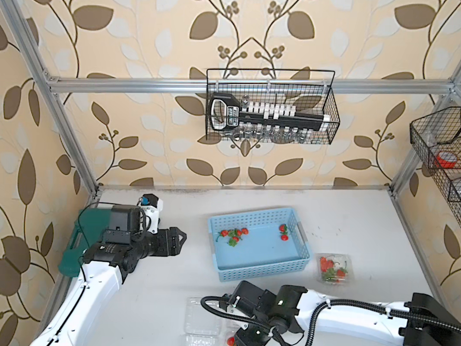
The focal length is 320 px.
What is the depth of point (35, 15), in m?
0.823
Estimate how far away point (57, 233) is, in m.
1.025
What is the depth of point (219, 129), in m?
0.921
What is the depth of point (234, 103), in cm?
82.5
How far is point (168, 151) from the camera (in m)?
1.147
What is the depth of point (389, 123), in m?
1.055
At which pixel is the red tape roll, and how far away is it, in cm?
(446, 160), 82.8 cm
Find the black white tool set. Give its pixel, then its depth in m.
(249, 121), 0.880 m
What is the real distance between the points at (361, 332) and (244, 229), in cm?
62.7
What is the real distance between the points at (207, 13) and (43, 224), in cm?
76.5
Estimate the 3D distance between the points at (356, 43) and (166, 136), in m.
0.637
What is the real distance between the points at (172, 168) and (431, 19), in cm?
89.0
